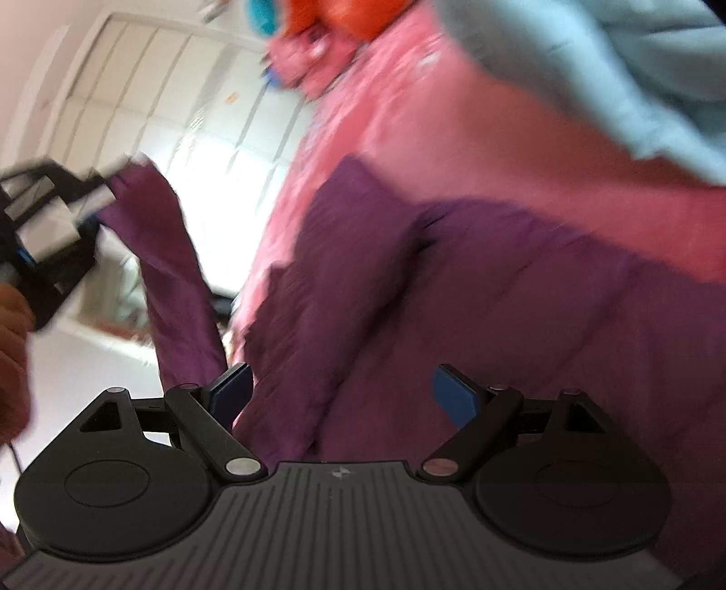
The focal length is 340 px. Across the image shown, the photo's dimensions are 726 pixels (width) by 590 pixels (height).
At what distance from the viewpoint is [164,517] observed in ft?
0.127

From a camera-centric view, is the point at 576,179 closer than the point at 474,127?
Yes

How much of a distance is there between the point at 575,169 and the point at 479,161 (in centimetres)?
8.4

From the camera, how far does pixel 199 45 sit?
5.358ft

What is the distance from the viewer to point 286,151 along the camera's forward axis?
7.022 feet

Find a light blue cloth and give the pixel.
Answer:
(613, 68)

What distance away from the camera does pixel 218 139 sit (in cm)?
196.4

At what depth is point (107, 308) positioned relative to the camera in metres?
2.580

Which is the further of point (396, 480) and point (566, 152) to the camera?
point (566, 152)

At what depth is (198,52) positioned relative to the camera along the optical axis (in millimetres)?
1658

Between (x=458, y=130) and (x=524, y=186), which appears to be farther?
(x=458, y=130)

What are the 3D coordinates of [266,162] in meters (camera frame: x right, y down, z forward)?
(-0.651, -0.950, 2.123)

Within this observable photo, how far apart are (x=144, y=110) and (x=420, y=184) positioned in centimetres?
243.7

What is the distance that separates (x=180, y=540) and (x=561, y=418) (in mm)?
86

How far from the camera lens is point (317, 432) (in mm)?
230

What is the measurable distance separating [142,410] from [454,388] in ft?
0.328

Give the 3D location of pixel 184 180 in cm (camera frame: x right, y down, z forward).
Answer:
(-121.8, -82.3, 199.6)

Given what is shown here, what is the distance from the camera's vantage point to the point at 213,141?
195.9cm
